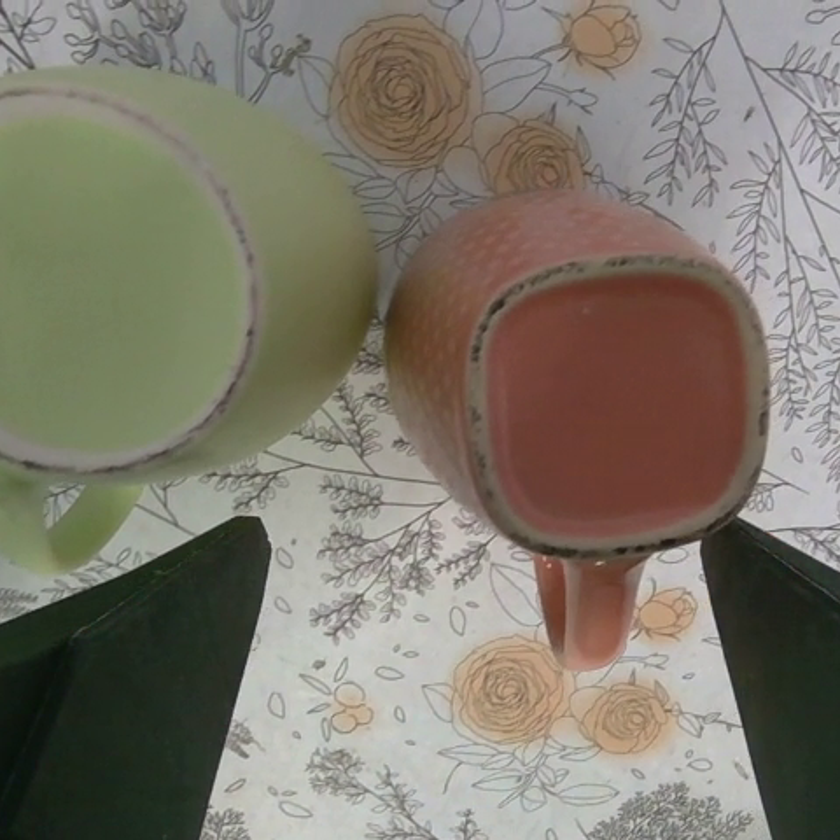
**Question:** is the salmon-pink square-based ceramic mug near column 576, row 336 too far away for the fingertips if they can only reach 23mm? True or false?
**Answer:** True

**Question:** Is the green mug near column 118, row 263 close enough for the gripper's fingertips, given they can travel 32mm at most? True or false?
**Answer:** False

